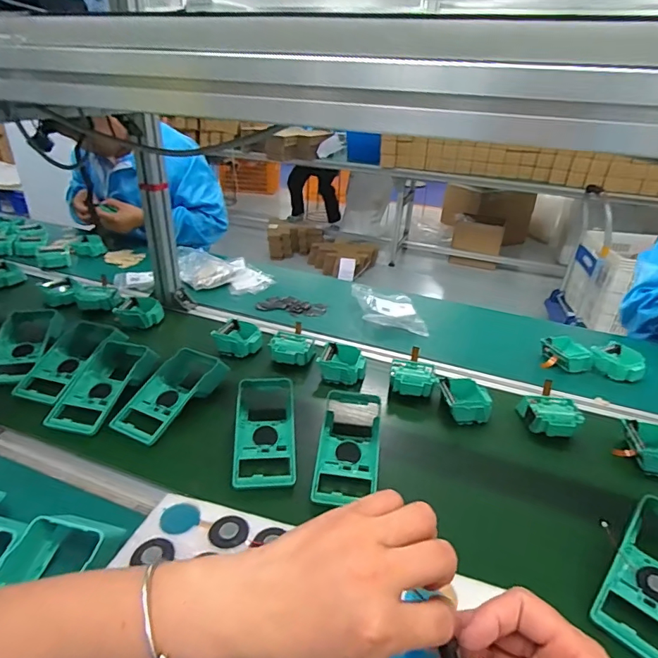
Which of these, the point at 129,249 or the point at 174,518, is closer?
the point at 174,518

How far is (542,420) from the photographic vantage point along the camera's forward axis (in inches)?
26.48

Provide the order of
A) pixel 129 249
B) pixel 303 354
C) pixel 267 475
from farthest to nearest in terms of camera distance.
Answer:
pixel 129 249
pixel 303 354
pixel 267 475

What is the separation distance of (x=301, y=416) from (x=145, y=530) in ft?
1.15

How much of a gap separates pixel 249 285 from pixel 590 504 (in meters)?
0.87

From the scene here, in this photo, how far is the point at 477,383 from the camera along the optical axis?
0.76 meters

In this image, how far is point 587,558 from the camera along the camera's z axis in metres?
0.48

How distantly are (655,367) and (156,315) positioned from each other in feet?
3.38

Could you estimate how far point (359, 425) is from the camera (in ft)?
2.33

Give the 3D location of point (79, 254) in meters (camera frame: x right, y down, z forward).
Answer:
(-0.731, -0.218, 1.300)

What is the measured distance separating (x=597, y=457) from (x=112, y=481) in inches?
27.21

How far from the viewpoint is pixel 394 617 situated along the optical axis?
0.20 metres

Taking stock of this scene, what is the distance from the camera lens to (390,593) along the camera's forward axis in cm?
20.4

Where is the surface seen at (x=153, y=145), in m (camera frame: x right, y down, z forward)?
(-0.343, -0.358, 0.865)

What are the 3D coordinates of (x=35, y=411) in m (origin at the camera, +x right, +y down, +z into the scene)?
(-0.441, 0.123, 0.666)

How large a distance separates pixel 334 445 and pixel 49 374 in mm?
514

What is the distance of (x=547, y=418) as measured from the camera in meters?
0.67

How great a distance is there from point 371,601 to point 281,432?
448 mm

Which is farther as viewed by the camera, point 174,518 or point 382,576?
point 174,518

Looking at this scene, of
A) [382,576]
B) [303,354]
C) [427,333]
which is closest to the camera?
[382,576]

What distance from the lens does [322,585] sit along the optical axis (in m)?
0.21

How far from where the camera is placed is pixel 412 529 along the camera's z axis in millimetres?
230

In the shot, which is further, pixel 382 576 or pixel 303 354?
pixel 303 354
